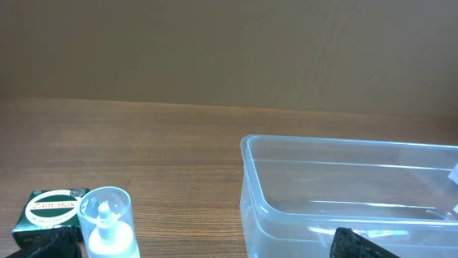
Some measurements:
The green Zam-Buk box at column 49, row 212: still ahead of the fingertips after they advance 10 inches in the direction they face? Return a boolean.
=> false
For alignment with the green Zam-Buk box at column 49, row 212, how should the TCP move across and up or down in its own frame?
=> 6.6 inches left, 4.5 inches down
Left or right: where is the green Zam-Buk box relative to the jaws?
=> left
